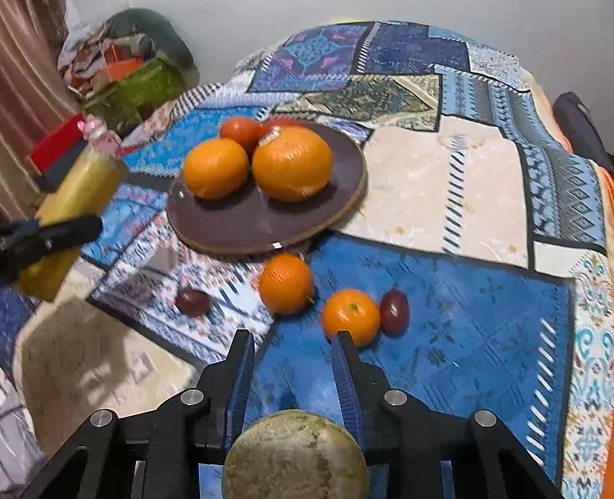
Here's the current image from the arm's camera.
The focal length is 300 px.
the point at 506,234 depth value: 20.0 cm
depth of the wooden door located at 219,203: wooden door not found
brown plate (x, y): 249,222
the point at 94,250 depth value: 26.9 cm
